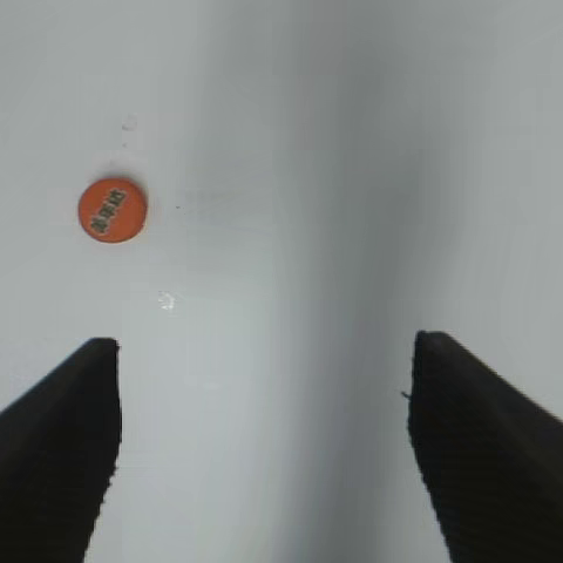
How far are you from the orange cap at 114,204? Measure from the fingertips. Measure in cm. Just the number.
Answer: 15.4
